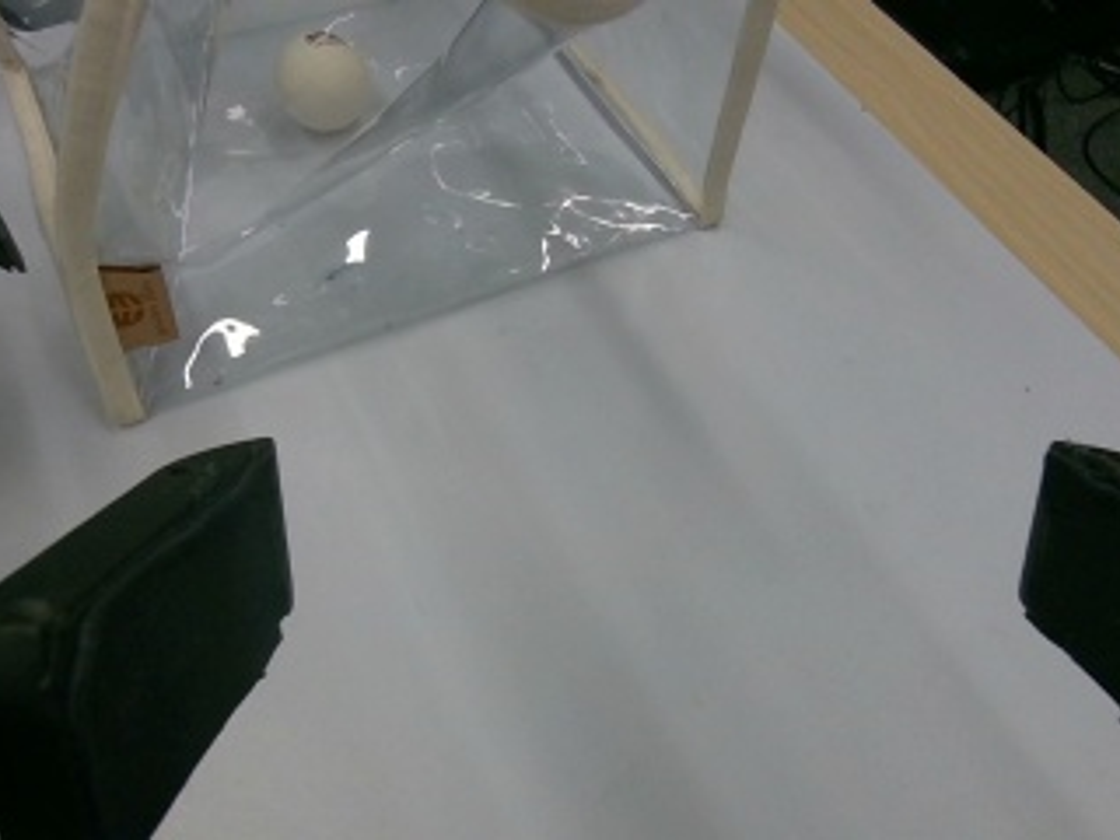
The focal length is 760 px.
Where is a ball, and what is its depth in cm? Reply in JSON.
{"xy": [327, 78], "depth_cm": 35.7}
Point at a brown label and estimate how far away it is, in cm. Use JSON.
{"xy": [141, 306], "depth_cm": 24.3}
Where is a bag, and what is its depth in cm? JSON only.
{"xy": [379, 194], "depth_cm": 32.8}
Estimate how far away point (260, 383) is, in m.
0.277
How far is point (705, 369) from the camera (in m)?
0.297
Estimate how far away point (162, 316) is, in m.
0.249
